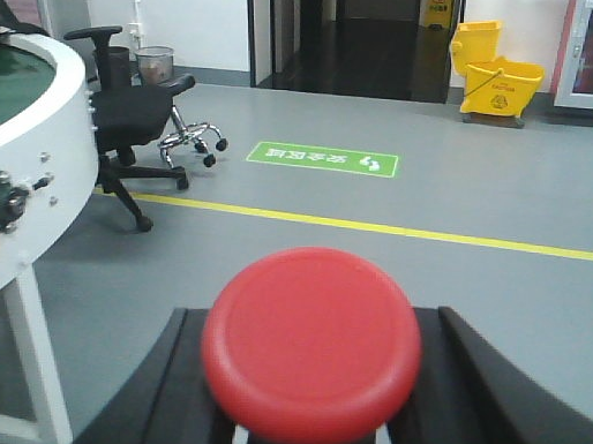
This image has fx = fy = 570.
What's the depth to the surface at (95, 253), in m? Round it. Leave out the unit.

2.2

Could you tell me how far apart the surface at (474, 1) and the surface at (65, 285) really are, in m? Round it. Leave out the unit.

2.7

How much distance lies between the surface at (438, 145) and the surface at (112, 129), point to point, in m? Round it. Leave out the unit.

1.7

